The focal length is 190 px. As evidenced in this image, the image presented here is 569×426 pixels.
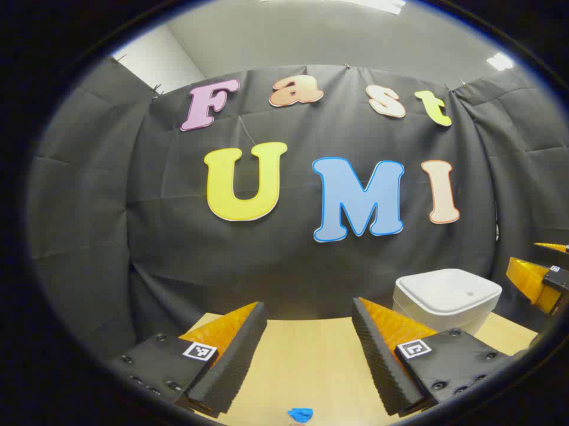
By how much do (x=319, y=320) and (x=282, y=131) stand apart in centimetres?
84.6

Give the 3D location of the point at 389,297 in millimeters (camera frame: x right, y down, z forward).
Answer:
(405, 379, 591)

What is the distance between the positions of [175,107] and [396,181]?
1155 mm

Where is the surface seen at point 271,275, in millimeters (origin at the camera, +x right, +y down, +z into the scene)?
(-50, 251, 639)

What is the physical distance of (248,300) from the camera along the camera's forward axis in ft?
2.106

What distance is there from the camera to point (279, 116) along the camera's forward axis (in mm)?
680

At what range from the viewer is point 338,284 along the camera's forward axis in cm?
61.6

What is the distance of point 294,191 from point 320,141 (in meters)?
0.245

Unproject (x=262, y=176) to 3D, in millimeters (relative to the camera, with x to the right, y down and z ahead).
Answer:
(-79, -150, 665)

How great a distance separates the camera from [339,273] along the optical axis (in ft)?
2.027

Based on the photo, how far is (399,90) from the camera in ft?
2.056

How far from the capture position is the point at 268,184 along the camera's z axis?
2.167 feet

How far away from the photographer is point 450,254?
1.787ft

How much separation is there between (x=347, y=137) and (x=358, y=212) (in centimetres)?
33.5

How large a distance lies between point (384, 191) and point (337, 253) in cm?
31.2

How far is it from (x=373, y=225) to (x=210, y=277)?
25.69 inches

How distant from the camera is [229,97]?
28.11 inches

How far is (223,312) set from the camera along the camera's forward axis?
65.0cm
